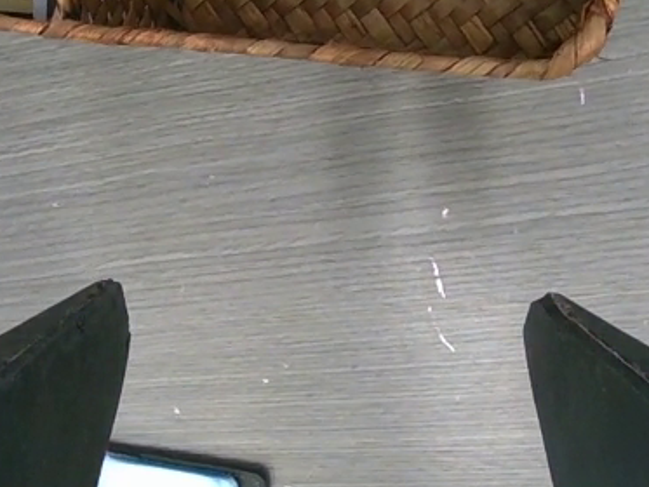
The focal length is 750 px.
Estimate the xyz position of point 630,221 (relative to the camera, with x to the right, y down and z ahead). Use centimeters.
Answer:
(10.8, -0.8, 26.3)

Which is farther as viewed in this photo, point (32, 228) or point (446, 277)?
point (32, 228)

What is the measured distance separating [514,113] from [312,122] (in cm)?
7.5

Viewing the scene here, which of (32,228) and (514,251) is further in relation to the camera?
(32,228)

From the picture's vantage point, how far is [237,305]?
1.019 ft

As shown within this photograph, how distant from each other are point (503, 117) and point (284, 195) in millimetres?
88

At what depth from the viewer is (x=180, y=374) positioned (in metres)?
0.33

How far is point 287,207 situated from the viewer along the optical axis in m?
0.30

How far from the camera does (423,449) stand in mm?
303

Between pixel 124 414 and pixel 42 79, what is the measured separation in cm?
14.9

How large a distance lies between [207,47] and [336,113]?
0.08 meters

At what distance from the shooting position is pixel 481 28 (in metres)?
0.26

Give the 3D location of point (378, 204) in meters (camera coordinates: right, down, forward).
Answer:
(0.021, -0.015, 0.286)

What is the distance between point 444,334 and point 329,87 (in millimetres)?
104

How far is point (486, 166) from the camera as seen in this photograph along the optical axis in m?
0.27

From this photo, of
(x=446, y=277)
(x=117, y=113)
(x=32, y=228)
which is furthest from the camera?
(x=32, y=228)

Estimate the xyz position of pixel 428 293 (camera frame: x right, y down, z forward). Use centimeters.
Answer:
(4.0, 1.9, 28.8)

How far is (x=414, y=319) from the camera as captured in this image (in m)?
0.29

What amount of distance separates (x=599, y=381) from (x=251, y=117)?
0.21 metres

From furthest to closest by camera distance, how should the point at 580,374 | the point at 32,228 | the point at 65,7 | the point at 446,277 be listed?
1. the point at 32,228
2. the point at 446,277
3. the point at 65,7
4. the point at 580,374

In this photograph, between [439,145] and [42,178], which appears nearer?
[439,145]

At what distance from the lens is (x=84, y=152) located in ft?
1.03

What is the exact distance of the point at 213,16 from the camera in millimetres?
284
